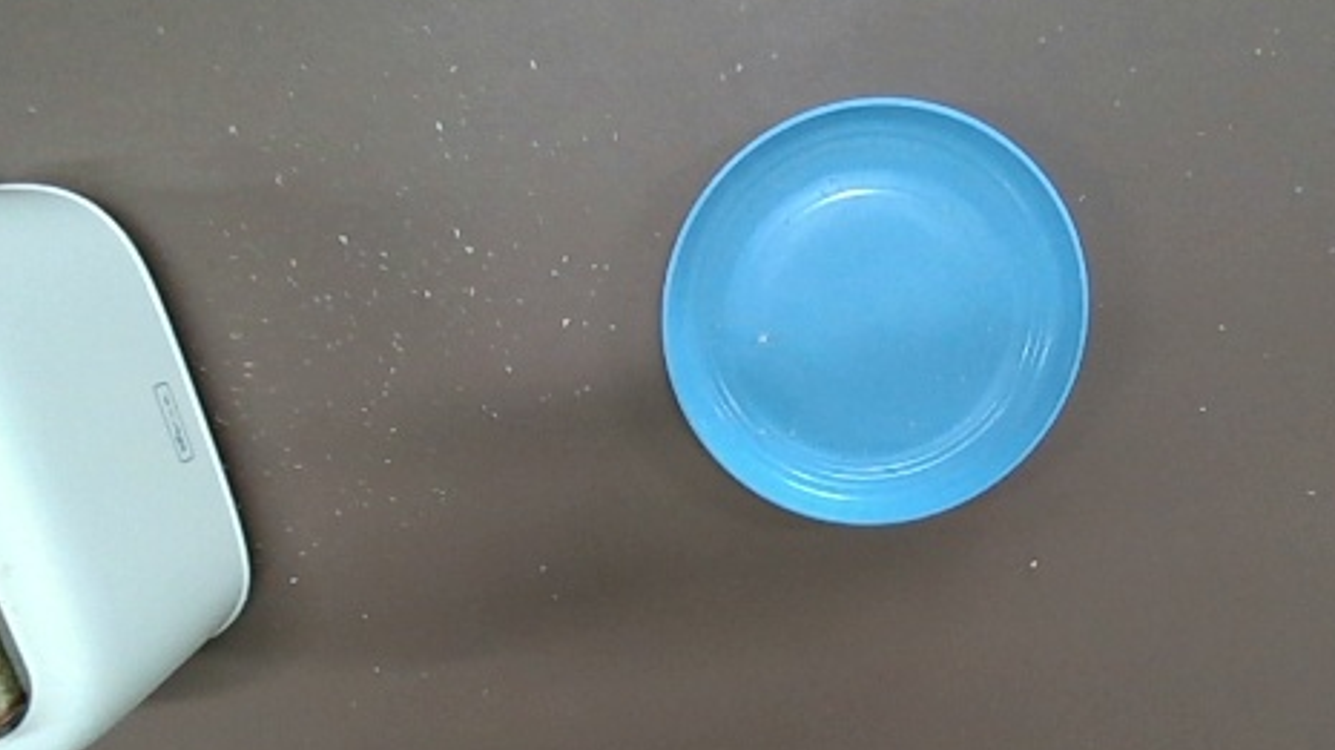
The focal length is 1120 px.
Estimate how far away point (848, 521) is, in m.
0.548
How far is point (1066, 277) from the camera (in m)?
0.516
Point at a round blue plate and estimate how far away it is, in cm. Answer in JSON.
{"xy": [874, 306], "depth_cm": 53.1}
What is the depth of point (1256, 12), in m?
0.496
